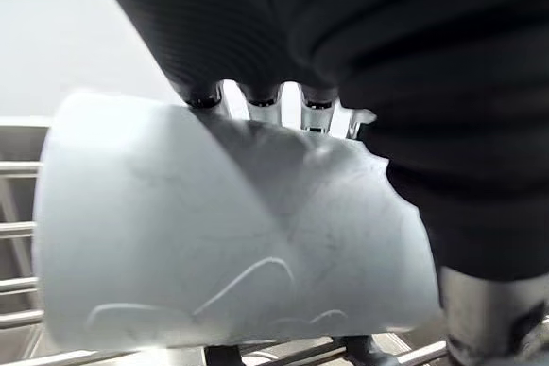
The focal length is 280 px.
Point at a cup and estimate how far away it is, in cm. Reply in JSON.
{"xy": [217, 226], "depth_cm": 7.8}
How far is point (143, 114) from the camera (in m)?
0.081
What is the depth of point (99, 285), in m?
0.072
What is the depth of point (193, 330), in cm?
8.3
